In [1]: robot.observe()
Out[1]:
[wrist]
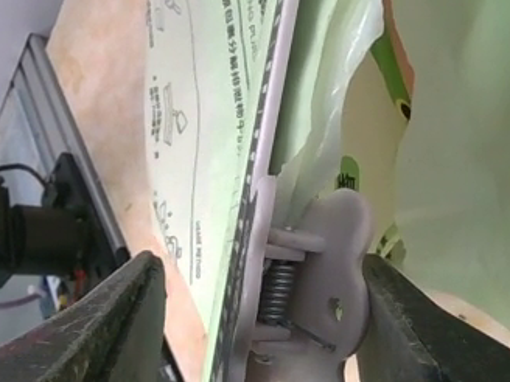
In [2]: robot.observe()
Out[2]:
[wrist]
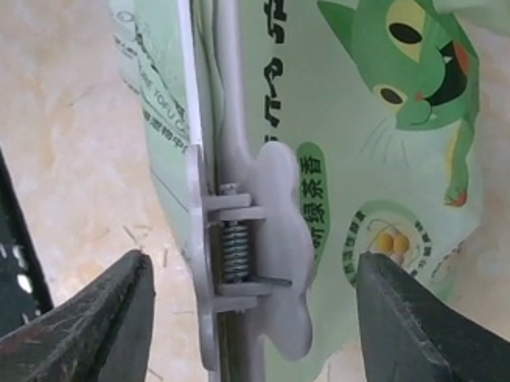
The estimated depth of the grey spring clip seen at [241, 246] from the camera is 148 millimetres.
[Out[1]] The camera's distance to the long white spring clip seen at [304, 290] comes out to 139 millimetres.
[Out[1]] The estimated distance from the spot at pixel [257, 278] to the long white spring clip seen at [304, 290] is 12 millimetres.
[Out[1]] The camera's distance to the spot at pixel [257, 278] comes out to 133 millimetres.
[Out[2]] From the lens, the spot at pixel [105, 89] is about 406 millimetres away.
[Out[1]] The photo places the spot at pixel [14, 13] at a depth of 789 millimetres.
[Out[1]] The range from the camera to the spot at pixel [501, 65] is 172 millimetres.
